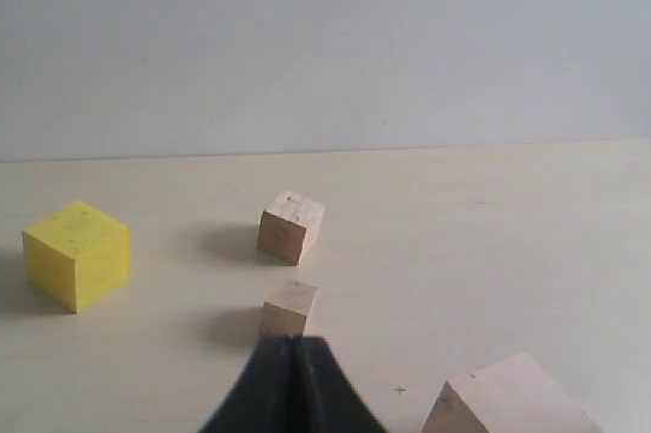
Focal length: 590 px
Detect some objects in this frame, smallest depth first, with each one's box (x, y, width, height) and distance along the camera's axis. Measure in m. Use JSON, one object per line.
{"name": "yellow block", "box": [23, 200, 107, 112], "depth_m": 0.469}
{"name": "wooden block", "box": [259, 279, 59, 56], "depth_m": 0.491}
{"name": "wooden block", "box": [257, 191, 67, 74], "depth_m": 0.578}

